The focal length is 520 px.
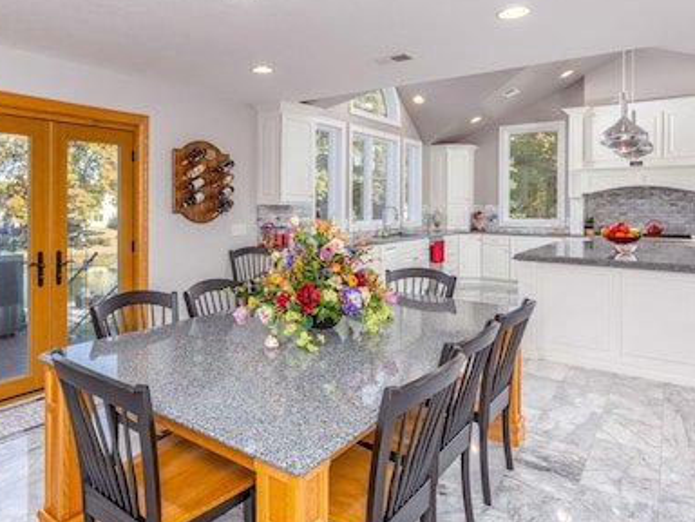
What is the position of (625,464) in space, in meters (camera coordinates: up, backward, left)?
(-1.01, -2.85, -1.37)

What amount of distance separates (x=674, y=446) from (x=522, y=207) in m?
5.99

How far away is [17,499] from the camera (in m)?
2.25

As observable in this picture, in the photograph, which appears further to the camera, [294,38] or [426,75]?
[426,75]

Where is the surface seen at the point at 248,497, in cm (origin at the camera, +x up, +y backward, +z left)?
(-75, -168, 32)

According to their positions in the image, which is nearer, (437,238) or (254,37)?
(254,37)

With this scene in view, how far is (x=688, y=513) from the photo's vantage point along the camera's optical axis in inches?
96.4

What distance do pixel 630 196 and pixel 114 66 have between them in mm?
6885

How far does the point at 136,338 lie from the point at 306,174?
3.31 m

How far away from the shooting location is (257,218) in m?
5.16

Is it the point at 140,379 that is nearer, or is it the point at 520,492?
the point at 140,379

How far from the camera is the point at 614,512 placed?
2.44m

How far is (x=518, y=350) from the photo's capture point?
107 inches

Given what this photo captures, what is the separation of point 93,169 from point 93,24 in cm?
127

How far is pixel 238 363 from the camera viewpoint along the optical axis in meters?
1.89

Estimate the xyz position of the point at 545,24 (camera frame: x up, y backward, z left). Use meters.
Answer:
(1.31, -2.92, -1.07)

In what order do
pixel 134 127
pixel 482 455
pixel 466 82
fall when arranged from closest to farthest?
pixel 482 455, pixel 134 127, pixel 466 82

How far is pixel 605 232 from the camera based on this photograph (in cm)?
459

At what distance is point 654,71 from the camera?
22.7 feet

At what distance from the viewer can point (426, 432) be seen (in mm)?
1579

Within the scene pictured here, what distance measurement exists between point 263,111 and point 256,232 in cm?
121

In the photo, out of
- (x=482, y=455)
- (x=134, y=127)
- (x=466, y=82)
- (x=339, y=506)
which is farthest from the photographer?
(x=466, y=82)

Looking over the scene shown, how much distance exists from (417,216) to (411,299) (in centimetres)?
547
